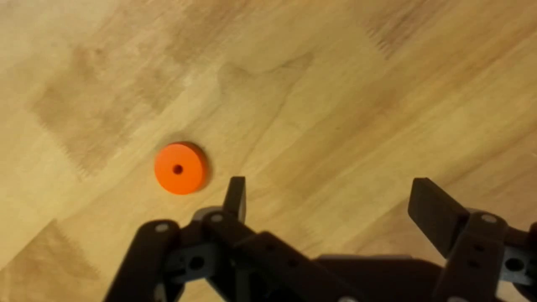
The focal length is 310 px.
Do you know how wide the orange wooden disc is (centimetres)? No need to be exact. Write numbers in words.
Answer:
Four centimetres.
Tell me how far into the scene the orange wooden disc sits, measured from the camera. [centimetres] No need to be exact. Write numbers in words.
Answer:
Twenty-two centimetres.
